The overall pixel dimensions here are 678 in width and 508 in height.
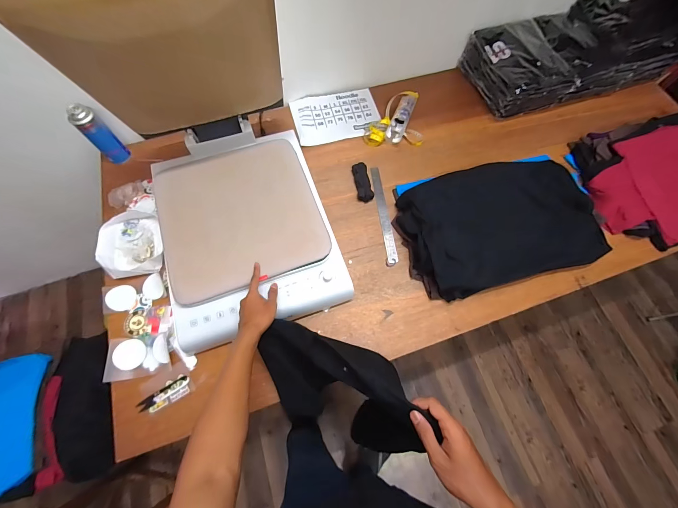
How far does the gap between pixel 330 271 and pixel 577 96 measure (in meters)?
1.120

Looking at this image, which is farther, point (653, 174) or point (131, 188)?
point (653, 174)

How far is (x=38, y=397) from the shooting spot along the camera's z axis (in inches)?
31.50

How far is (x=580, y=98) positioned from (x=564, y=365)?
4.102 feet

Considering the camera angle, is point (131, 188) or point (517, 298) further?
point (131, 188)

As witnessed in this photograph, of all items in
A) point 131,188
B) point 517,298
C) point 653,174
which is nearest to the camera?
point 517,298

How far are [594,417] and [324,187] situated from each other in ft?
5.645

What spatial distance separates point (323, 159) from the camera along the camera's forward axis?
3.115 feet

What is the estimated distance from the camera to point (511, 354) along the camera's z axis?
4.920 ft

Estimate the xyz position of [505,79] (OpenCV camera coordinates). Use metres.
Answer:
(0.534, -0.558, 0.927)

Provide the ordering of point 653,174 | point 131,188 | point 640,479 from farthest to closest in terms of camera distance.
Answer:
point 640,479
point 653,174
point 131,188

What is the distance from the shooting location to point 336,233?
856 mm

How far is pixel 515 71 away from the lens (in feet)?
3.084

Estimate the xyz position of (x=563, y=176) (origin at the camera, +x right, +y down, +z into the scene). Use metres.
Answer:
(0.663, -0.229, 0.854)

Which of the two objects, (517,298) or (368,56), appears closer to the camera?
(517,298)

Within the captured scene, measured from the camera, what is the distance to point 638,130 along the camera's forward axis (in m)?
0.872

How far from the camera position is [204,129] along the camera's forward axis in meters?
0.849

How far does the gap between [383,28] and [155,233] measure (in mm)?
1118

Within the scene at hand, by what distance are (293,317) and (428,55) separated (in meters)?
1.202

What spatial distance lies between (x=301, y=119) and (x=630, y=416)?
2.037 metres

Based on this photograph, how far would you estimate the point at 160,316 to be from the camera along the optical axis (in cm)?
74.9

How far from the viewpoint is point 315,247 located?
743 mm

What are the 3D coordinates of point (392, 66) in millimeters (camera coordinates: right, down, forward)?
(221, -782, 1207)
